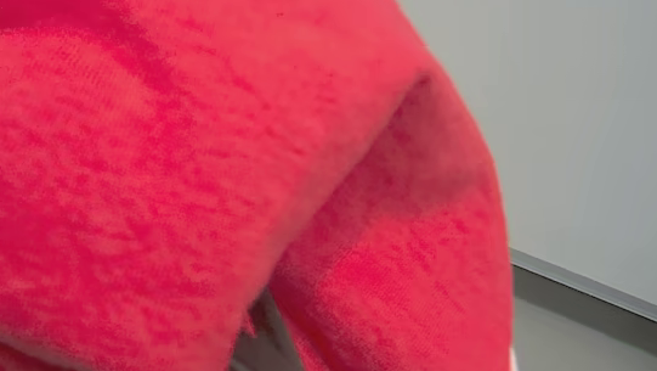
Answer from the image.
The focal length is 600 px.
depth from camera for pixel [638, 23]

It's roughly 537 mm from the lens.

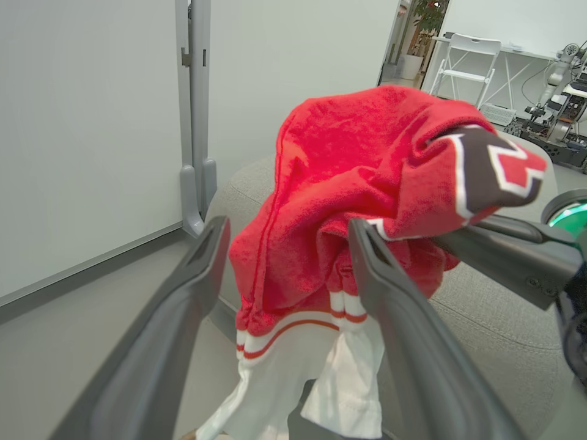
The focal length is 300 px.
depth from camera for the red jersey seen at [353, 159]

It's roughly 152 mm from the lens.

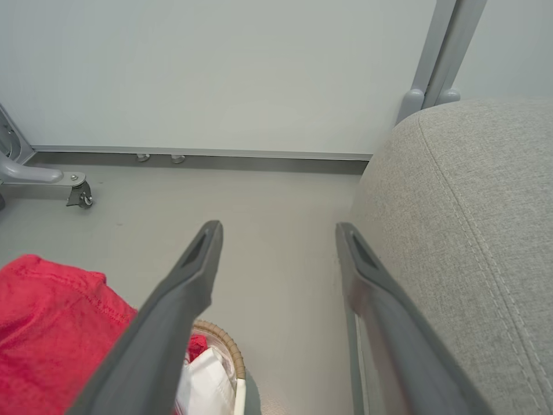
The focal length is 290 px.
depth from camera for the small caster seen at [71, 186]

It's roughly 605 mm from the lens.

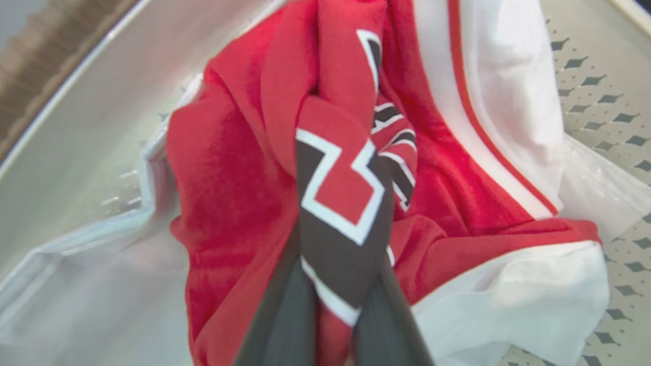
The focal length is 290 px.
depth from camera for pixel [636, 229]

It's roughly 124 mm from the lens.

